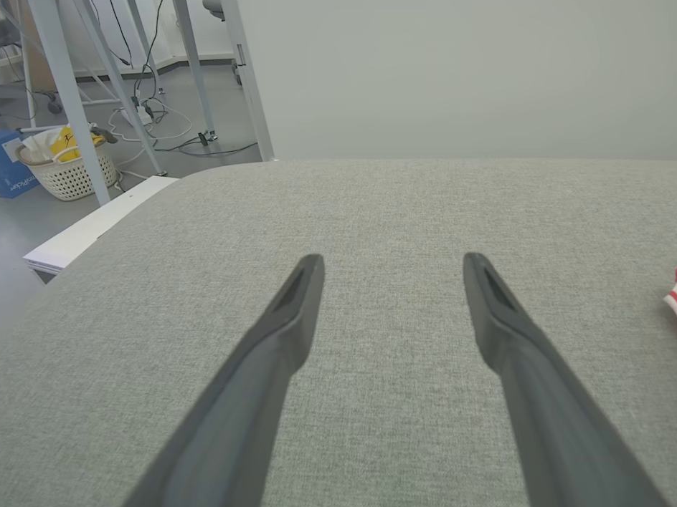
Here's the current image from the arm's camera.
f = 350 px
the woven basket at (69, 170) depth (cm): 121.8
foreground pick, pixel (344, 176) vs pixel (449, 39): pixel (344, 176)
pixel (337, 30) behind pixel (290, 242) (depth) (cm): 25.4
